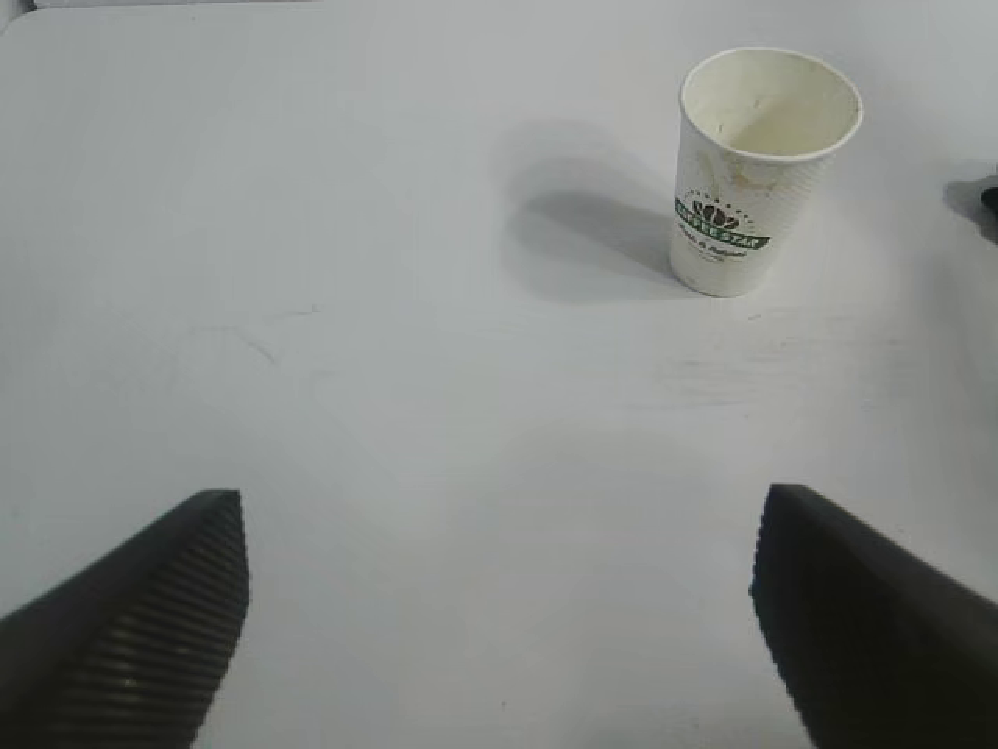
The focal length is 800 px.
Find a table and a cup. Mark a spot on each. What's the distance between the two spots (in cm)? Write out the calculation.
Table: pixel (390, 361), depth: about 44.1 cm
Cup: pixel (755, 173), depth: about 37.6 cm
Difference in the image plane: about 20.0 cm
Depth difference = 44.1 - 37.6 = 6.5 cm
Total distance = sqrt(difference in the image plane^2 + depth difference^2) = sqrt(20.0^2 + 6.5^2) = 21.0 cm
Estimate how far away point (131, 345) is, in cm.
44.6
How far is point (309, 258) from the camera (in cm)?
48.6
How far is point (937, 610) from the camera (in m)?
0.08
